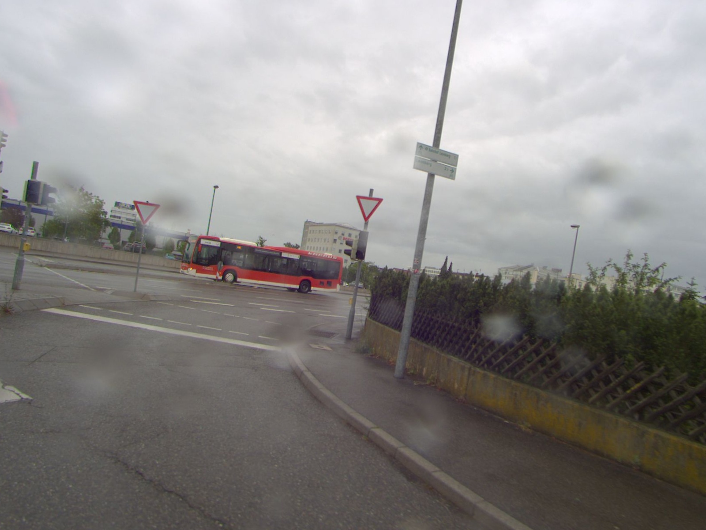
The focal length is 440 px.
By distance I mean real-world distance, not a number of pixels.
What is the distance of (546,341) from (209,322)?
8974 millimetres

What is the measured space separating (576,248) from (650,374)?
30542 mm

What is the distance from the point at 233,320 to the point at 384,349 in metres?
5.61

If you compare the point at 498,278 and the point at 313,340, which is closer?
the point at 498,278

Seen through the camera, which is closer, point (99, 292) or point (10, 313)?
point (10, 313)

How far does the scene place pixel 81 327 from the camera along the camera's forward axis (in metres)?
8.04

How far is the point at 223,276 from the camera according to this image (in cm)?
3020

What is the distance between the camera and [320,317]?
19.2 m

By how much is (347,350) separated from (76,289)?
978 cm

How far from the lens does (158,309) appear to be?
493 inches

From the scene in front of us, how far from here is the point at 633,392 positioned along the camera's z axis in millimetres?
4679

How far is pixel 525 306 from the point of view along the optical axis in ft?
18.5

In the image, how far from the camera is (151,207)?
1465 centimetres

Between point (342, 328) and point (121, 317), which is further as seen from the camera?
point (342, 328)

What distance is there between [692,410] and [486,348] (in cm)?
252

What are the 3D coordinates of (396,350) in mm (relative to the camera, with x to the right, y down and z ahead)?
(868, 1622, 8533)

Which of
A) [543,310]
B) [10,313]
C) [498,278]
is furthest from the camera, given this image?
[10,313]

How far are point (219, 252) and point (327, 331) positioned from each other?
18.3 metres

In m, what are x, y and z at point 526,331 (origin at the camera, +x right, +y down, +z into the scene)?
(2.33, 0.86, 5.74)

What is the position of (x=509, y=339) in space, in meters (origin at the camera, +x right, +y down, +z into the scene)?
(2.04, 0.94, 5.58)

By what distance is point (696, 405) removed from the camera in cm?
410

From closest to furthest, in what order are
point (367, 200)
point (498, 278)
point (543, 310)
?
point (543, 310) < point (498, 278) < point (367, 200)

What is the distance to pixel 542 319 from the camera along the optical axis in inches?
215
